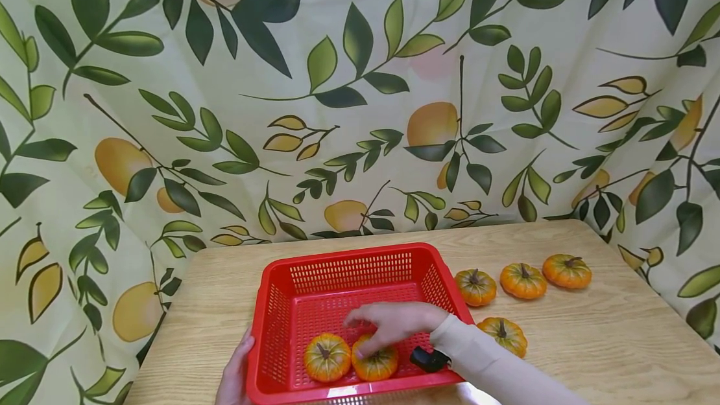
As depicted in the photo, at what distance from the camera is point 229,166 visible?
597 millimetres

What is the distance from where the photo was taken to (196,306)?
65.3cm

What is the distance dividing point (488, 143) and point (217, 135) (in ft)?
1.786

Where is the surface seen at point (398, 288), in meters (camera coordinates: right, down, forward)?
(0.080, 0.201, 0.647)

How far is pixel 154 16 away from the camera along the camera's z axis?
40.2 centimetres

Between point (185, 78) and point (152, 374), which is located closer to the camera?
point (185, 78)

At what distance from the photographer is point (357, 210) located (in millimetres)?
720

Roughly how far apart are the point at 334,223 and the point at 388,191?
0.168m

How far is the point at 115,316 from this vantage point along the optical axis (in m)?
0.511

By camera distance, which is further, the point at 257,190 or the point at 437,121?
the point at 257,190

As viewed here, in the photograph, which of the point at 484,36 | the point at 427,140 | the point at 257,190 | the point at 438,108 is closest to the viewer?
the point at 484,36

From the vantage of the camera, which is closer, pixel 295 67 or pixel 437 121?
pixel 295 67

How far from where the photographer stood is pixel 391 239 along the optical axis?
2.505ft

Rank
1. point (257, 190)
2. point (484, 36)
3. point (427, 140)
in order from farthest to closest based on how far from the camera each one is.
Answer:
1. point (257, 190)
2. point (427, 140)
3. point (484, 36)

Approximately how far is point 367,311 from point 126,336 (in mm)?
444

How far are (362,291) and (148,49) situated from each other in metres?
0.603

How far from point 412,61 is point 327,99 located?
0.153m

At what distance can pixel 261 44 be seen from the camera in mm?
433

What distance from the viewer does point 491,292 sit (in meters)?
0.595

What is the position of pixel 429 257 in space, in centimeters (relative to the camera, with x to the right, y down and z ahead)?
(13.6, 12.0, 60.2)

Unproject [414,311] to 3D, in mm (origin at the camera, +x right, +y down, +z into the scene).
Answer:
(78, 174, 443)

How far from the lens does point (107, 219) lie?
47.8cm

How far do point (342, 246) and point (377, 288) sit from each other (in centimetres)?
16.0
